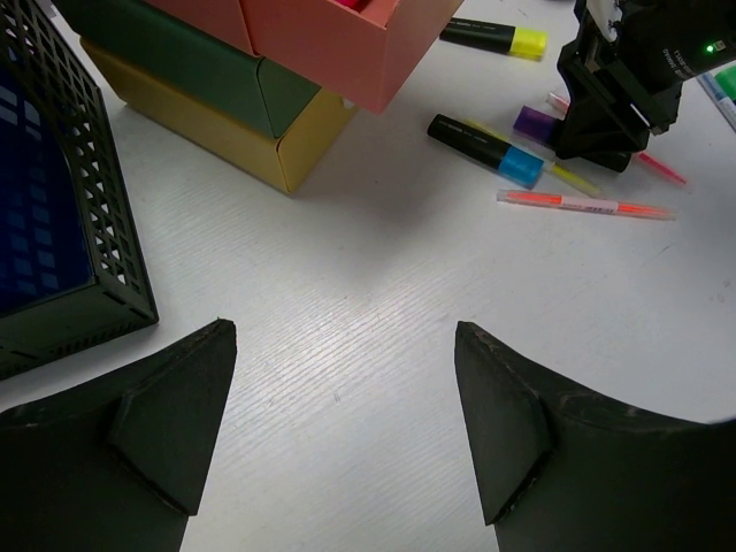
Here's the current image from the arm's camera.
<question>So how far away from us is point <443, 507> in this picture?</question>
<answer>0.310 metres.</answer>
<question>How far does point <490, 223> lie from the point of view of this shot?</question>
<answer>0.387 metres.</answer>
<question>depth check: point <300, 372> beyond point <115, 283>? Yes or no?</question>
<answer>Yes.</answer>
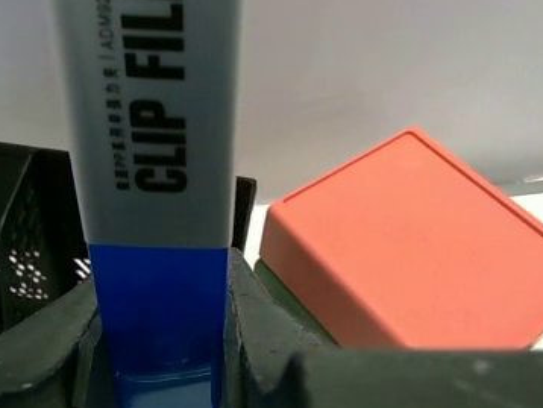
<question>So how far away from us is point <430, 134> in this picture?</question>
<answer>0.782 metres.</answer>
<question>How far does point <150, 305> lie from the point of view of this shot?</question>
<answer>0.097 metres.</answer>
<question>depth check: point <322, 163> beyond point <205, 252>? Yes or no?</question>
<answer>Yes.</answer>
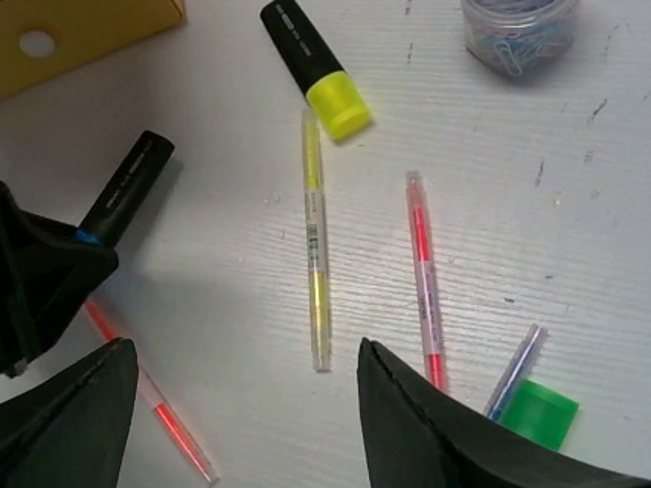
<question>So how far away from us is point <581, 154> in this picture?</question>
<answer>0.319 metres.</answer>
<question>How far does point <205, 266> lie from the point of view of this shot?</question>
<answer>0.352 metres.</answer>
<question>depth check: point <403, 310> beyond point <43, 125>? Yes or no?</question>
<answer>No.</answer>
